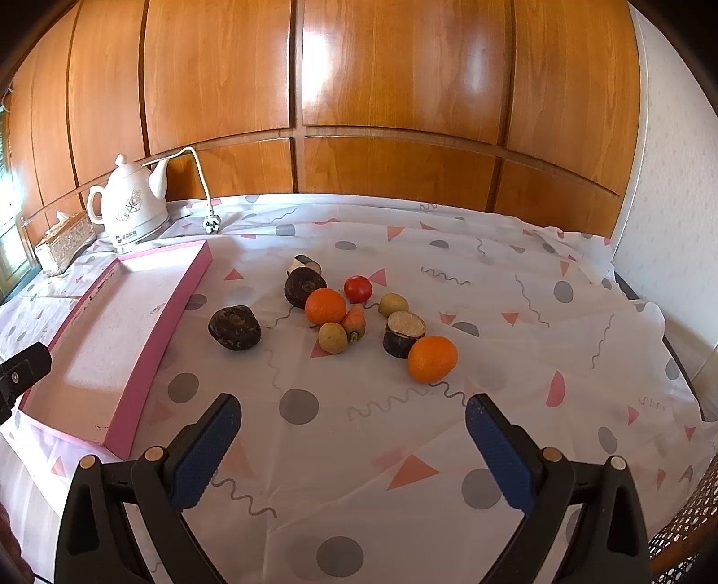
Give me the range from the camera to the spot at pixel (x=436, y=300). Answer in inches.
11.9 inches
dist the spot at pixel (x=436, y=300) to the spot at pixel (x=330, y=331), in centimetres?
13.6 centimetres
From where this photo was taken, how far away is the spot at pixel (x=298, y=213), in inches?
18.0 inches
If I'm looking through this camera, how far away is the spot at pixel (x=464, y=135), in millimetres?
391 millimetres
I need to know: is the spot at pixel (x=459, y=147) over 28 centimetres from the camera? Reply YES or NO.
YES
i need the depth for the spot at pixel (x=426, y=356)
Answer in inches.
7.9 inches
